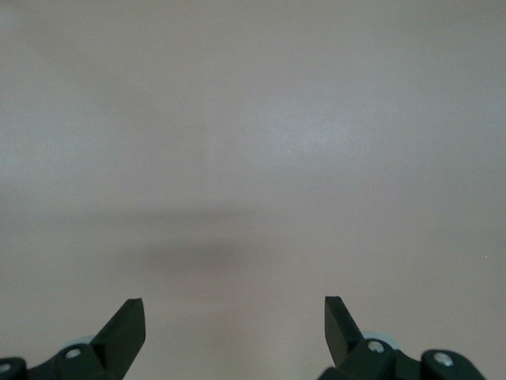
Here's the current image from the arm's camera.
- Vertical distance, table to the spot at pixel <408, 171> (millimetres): 0
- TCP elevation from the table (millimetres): 461
